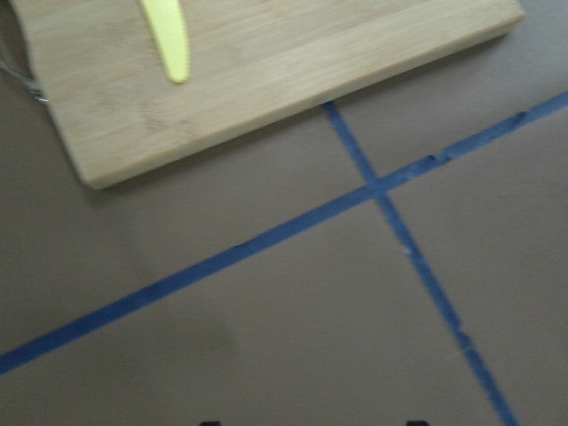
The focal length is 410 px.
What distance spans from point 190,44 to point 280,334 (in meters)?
0.189

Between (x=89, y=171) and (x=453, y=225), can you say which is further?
(x=453, y=225)

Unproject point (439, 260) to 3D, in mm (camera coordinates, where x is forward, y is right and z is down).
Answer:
(267, 100, 29)

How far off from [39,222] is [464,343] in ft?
0.886

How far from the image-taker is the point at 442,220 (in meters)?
0.272

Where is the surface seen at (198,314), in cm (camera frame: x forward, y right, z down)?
(24.5, -5.1, 5.9)

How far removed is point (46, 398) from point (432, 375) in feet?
0.738

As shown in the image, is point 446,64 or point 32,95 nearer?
point 32,95

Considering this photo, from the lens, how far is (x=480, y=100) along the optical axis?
0.956 ft

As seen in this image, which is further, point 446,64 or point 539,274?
point 446,64

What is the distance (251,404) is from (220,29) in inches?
9.11

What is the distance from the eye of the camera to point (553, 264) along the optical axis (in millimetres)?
274

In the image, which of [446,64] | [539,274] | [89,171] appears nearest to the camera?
[89,171]

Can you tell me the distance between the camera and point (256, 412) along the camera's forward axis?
9.39 inches

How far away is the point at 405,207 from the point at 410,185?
0.016 meters

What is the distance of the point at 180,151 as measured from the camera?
251mm

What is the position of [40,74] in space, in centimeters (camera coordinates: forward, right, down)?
(24.9, -14.8, -8.5)

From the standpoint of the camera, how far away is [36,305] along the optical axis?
237 mm

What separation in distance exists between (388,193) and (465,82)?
0.336 feet

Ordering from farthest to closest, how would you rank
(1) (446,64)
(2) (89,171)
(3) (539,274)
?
(1) (446,64) > (3) (539,274) > (2) (89,171)

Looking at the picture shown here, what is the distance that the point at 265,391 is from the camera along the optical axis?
9.50 inches

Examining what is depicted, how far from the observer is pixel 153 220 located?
0.252 m

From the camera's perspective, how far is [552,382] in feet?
0.849
